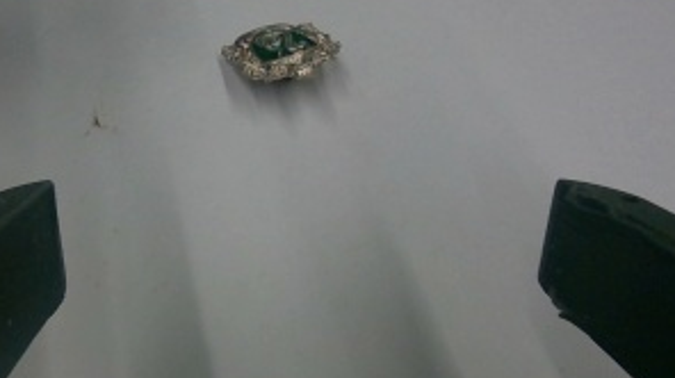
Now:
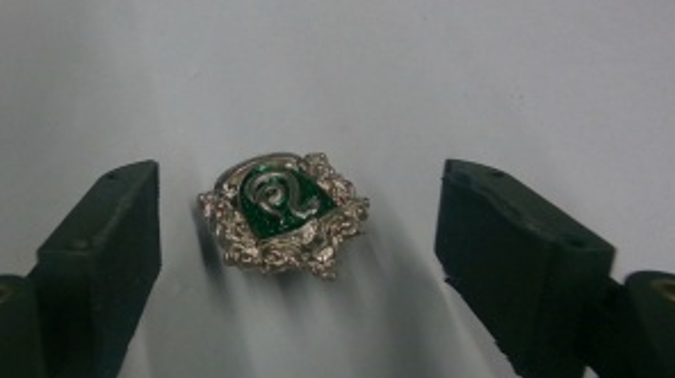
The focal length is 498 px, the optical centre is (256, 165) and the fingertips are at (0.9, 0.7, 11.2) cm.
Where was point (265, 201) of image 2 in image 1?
[269, 45]
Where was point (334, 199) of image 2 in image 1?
[316, 43]
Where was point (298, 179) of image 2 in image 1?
[292, 34]
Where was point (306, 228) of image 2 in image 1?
[295, 55]
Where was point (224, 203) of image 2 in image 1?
[241, 49]
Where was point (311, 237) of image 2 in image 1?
[299, 60]
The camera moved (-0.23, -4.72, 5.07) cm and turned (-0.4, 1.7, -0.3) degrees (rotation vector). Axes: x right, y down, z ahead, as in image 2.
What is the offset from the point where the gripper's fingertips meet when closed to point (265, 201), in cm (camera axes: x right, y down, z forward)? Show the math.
Match in image 1: (269, 45)
Lens distortion: small
With the camera's turn undone = (269, 45) rotated by (0.4, -1.7, 0.3) degrees = (255, 41)
Parallax in y = 41 - 201 = -160 px
Pixels from centre = 41 - 165 = -124 px
Depth = (focal length · move down - pixels from centre · move ahead) / parallax = (498 · (-4.72) - (-124) · 5.07) / (-160) = (-2350.56 - (-628.68)) / (-160) = -1721.88 / (-160) = 10.8 cm
Right of the camera = (x - centre x) · depth / focal length = (265 - 256) · 10.8 / 498 = 0.2 cm
Down from the camera = (y - centre y) · depth / focal length = (201 - 165) · 10.8 / 498 = 0.8 cm
From the fingertips = (right, down, depth) - fingertips = (0.2, 0.8, 10.8) - (0.9, 0.7, 11.2) = (-0.7, 0.1, -0.4) cm
Between the fingers? yes
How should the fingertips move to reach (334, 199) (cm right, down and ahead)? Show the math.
Match in image 1: (316, 43)
Lens distortion: small
With the camera's turn undone = (316, 43) rotated by (0.4, -1.7, 0.3) degrees = (302, 40)
Parallax in y = 40 - 199 = -159 px
Pixels from centre = 40 - 165 = -125 px
Depth = (focal length · move down - pixels from centre · move ahead) / parallax = (498 · (-4.72) - (-125) · 5.07) / (-159) = (-2350.56 - (-633.75)) / (-159) = -1716.81 / (-159) = 10.8 cm
Right of the camera = (x - centre x) · depth / focal length = (334 - 256) · 10.8 / 498 = 1.7 cm
Down from the camera = (y - centre y) · depth / focal length = (199 - 165) · 10.8 / 498 = 0.7 cm
From the fingertips = (right, down, depth) - fingertips = (1.7, 0.7, 10.8) - (0.9, 0.7, 11.2) = (0.8, 0.0, -0.4) cm
Between the fingers? yes
